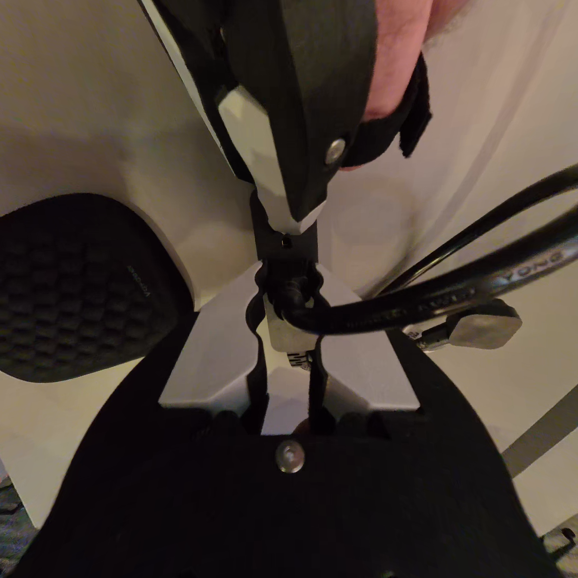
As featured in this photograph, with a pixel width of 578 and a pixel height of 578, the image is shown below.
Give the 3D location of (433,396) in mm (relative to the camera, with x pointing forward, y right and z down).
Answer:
(65, 39, 29)

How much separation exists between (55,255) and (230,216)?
115 millimetres

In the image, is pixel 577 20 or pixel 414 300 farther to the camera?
pixel 577 20

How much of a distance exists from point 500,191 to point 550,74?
0.059 metres

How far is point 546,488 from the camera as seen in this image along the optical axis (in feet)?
1.019

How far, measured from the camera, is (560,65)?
128mm

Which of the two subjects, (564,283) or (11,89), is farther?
(564,283)

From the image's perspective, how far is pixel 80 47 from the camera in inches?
4.98

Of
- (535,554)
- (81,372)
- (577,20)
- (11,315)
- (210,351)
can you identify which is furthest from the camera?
(81,372)

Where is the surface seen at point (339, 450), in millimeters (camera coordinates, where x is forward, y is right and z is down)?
(51, 10, 34)

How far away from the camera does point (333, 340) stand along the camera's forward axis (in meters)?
0.082

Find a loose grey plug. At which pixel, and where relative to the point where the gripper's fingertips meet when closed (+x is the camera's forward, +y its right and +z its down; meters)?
[481, 328], offset (0.001, 0.121, 0.040)

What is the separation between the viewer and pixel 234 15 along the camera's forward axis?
38 millimetres

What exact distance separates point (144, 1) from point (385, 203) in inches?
5.58

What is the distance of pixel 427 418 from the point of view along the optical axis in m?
0.060

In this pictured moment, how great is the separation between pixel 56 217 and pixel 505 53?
0.883 feet

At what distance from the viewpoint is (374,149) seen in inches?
2.94

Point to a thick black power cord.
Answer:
(406, 308)

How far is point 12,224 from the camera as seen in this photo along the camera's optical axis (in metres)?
0.151

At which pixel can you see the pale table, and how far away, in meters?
(94, 94), 0.135 meters
